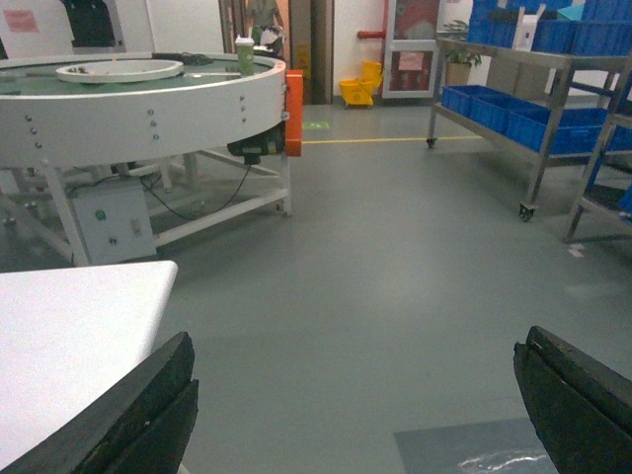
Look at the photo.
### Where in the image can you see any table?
(70,347)

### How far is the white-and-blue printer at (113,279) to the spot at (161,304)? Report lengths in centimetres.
Not visible

